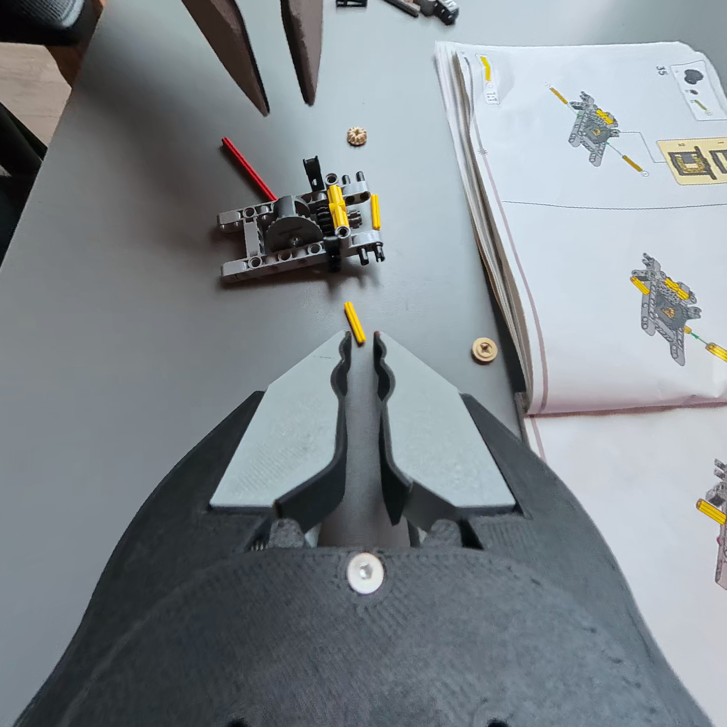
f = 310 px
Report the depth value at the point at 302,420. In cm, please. It's about 8.5 cm away.
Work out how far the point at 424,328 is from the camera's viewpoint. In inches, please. The point at 424,328 sits about 6.4 in away.
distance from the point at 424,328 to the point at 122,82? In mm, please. About 258 mm apart.
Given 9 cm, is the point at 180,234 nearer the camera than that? no
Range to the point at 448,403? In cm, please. It's 9.2 cm away.
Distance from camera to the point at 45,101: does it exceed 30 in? yes
